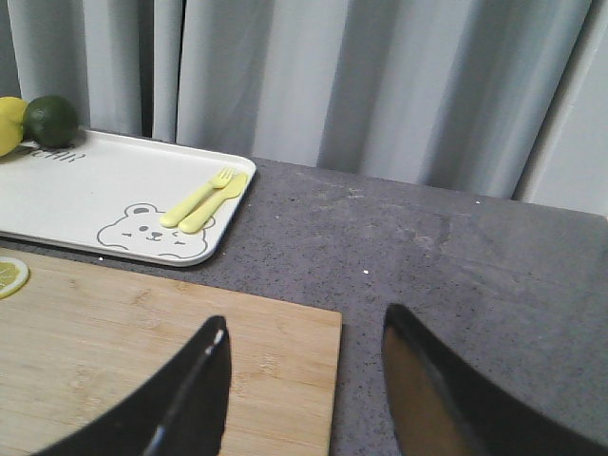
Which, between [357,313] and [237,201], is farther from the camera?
[237,201]

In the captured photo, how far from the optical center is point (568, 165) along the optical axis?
0.667 metres

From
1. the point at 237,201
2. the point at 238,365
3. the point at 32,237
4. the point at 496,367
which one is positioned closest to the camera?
the point at 238,365

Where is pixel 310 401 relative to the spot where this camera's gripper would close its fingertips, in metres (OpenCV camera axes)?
(0.004, 0.098, 0.216)

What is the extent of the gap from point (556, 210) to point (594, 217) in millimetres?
53

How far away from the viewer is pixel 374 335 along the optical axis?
42.1cm

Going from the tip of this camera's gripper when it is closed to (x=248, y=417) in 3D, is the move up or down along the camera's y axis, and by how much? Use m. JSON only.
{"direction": "down", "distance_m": 0.102}

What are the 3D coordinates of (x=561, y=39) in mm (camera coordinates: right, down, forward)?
(335, -228, 606)

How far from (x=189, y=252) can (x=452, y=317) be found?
271 millimetres

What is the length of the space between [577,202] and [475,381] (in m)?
0.722

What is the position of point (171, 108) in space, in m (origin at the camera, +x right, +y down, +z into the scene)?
(-0.197, -0.164, 0.713)

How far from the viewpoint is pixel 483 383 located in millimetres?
78

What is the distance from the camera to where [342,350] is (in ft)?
1.314

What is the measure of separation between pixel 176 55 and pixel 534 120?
0.514 m

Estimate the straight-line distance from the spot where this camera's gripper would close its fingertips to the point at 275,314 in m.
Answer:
0.292

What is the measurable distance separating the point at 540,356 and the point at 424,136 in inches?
14.38

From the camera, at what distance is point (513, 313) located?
0.476m

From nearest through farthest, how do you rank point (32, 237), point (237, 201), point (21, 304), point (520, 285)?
point (21, 304), point (32, 237), point (520, 285), point (237, 201)

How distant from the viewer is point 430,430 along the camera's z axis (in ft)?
0.257

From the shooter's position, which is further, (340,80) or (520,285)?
(340,80)

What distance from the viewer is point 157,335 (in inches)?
14.49

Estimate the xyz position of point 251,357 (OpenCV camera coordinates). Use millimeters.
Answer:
(-38, 108, 359)

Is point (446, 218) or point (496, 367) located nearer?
point (496, 367)

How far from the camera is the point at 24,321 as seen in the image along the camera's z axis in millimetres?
364

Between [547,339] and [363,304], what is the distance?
6.93 inches

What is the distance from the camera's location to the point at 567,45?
0.611 meters

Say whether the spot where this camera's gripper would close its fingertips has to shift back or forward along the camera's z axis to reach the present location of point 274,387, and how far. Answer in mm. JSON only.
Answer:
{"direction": "forward", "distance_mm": 222}
